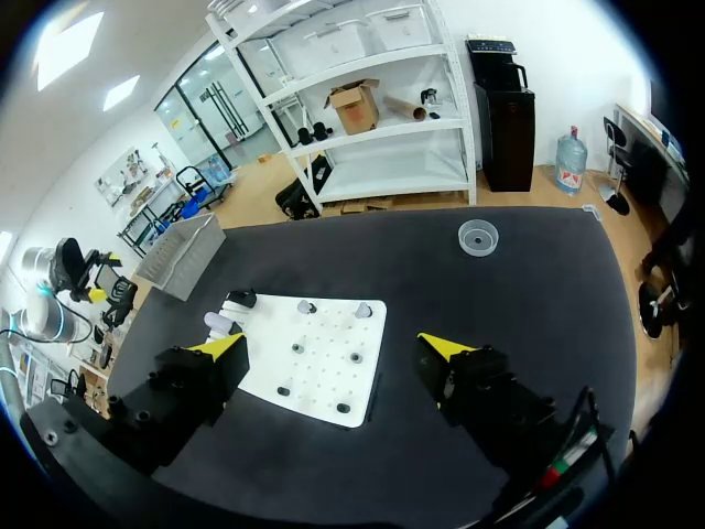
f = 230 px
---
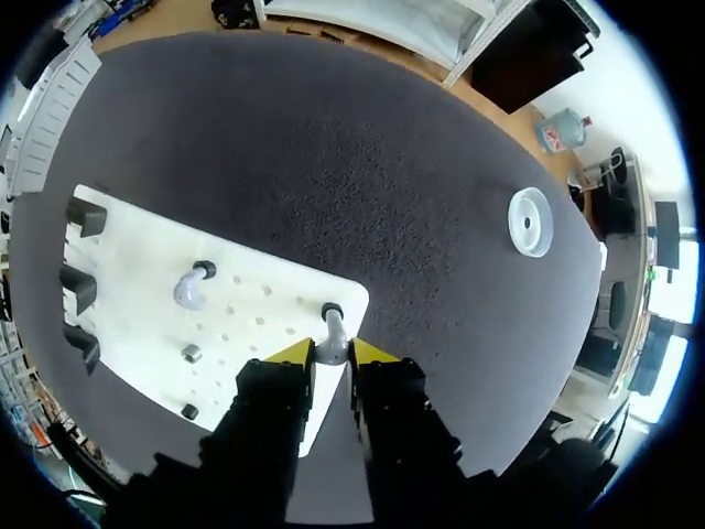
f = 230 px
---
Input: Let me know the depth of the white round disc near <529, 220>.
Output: 15.7cm
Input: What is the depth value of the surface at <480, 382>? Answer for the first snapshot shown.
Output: 6.2cm
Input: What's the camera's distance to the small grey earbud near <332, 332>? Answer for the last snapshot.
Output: 11.4cm
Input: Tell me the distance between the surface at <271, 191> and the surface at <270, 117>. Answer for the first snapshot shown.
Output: 135.9cm
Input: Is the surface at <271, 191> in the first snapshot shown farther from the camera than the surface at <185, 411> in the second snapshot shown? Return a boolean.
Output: true
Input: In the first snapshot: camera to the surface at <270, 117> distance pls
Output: 122.4cm
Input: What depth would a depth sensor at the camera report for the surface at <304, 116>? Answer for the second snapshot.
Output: 13.6cm
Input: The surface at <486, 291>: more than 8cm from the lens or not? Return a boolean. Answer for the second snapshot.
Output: true
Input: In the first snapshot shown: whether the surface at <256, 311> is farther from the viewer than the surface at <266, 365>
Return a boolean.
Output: true
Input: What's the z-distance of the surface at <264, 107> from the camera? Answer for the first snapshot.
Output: 115.4cm
